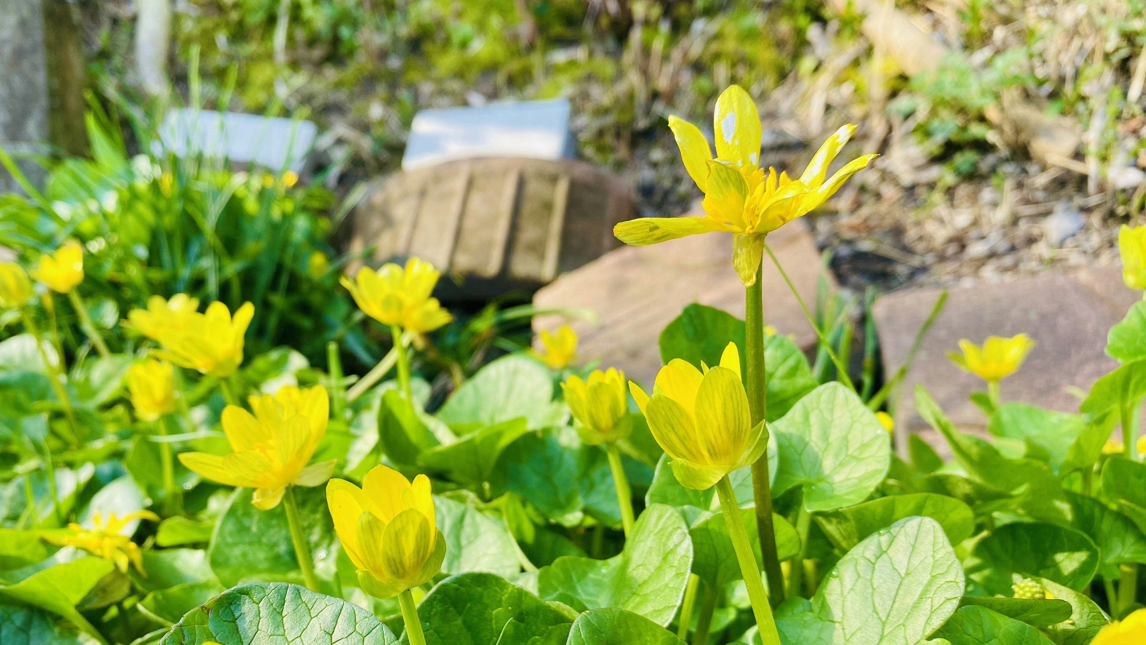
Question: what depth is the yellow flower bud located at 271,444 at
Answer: about 16.6cm

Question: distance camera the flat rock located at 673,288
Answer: about 49.7cm

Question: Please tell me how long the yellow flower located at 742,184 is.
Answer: about 3.7cm

